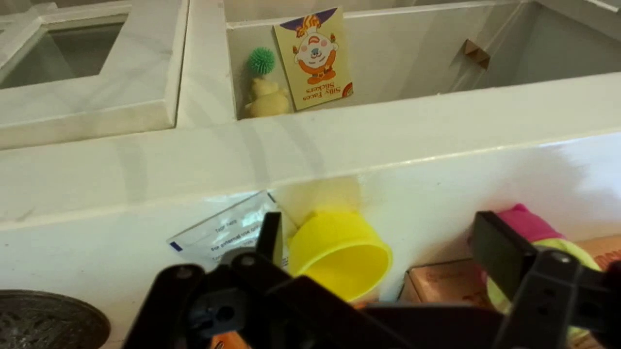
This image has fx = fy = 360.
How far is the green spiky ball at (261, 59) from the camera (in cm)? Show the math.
Real size ≈ 4.0 cm
Opposite edges: (261, 47), (261, 74)
Size in the image = 74 − 47 = 27 px
Distance from the camera = focal length × real size / size in the image = 360 × 4.0 / 27 = 53.3 cm
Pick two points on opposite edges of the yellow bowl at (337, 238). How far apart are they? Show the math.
Real size ≈ 6.1 cm
Opposite edges: (297, 231), (386, 273)
Size in the image = √((386 − 297)² + (273 − 231)²) = 98 px
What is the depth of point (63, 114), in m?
0.25
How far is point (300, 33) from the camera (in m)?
0.52
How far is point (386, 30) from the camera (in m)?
0.55
